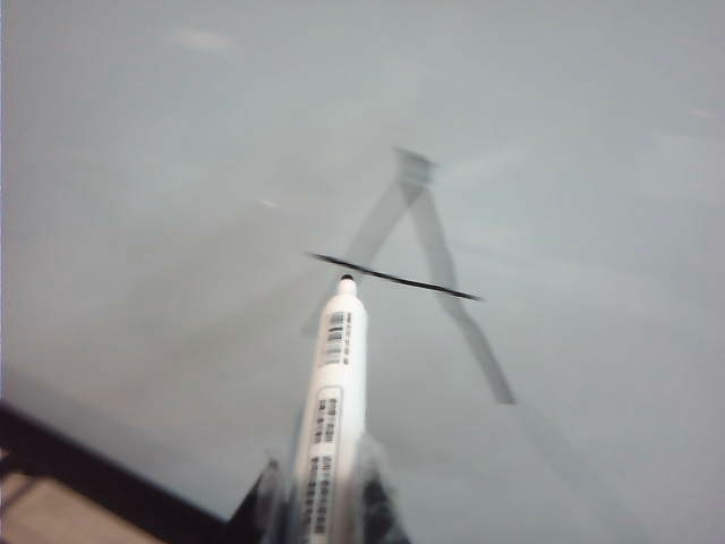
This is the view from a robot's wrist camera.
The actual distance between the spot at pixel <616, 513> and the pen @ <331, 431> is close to 8.5 inches.
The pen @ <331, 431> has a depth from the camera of 3.9 inches.
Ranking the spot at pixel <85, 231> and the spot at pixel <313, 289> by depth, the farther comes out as the spot at pixel <85, 231>.
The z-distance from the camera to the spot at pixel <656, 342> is 8.1 inches.
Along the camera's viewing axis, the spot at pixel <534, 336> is 8.9 inches out.
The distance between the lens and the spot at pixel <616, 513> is 9.9 inches.
